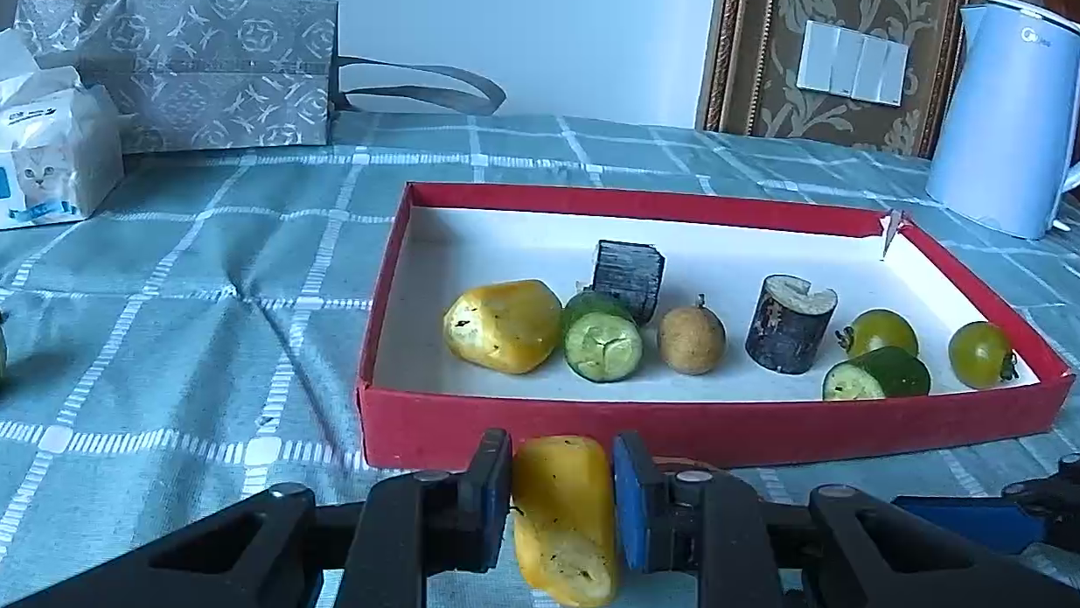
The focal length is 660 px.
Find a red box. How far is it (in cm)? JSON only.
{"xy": [425, 425], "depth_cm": 19.8}
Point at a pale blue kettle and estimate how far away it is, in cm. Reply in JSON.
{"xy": [1003, 169], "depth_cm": 53.6}
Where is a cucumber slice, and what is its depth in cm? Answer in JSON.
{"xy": [881, 374], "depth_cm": 23.3}
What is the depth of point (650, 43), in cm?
76.8
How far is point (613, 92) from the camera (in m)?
0.789
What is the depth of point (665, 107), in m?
0.803
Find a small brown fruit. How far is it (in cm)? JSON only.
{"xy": [692, 334], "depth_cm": 26.3}
